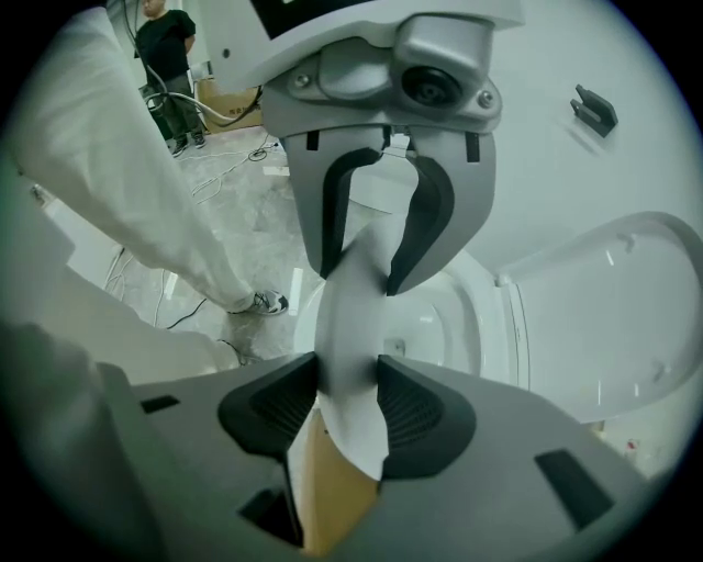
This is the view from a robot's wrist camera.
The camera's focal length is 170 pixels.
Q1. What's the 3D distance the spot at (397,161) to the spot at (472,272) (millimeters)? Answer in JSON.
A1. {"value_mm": 612}

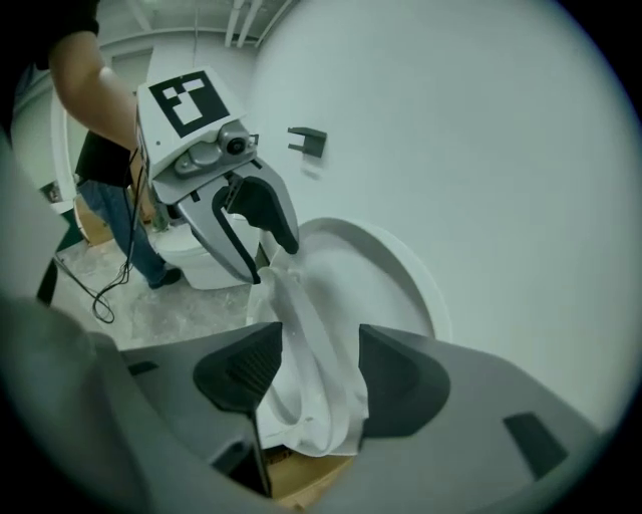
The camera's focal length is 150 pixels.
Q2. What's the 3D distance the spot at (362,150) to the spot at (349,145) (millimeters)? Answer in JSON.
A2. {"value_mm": 62}

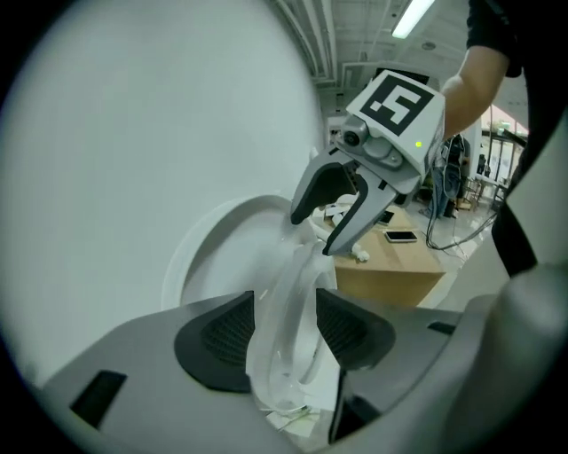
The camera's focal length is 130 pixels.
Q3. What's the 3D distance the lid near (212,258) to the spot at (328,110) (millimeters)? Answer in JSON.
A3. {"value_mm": 4547}

